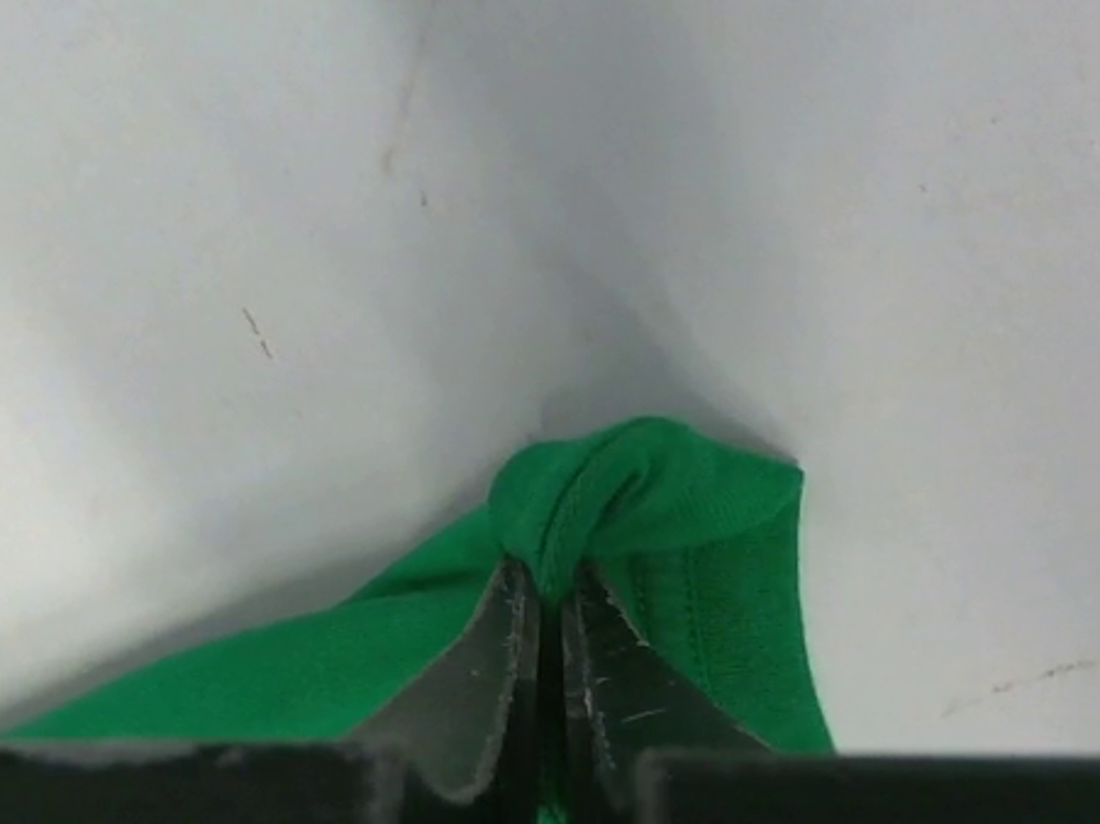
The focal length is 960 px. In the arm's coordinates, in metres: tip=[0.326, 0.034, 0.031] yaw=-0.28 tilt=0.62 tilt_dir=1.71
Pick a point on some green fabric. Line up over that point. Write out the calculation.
Green fabric: at (689, 518)
Going straight down, the gripper lands at: (582, 537)
Offset right in the image ~ 0.019 m
Offset up in the image ~ 0.010 m
Image right, in the arm's axes = (cos(yaw), sin(yaw)) = (cos(-0.28), sin(-0.28)) = (0.961, -0.276)
Image up, in the arm's axes = (-sin(yaw), cos(yaw)) = (0.276, 0.961)
Move = offset right * image right + offset up * image up = 0.019 * (0.961, -0.276) + 0.010 * (0.276, 0.961) = (0.021, 0.004) m
Goal = tip + move = (0.326, 0.034) + (0.021, 0.004) = (0.347, 0.038) m
Distance to move = sqrt(0.021**2 + 0.004**2) = 0.021 m
Already lined up (within 0.02 m)? 0.021 >= 0.02, so no
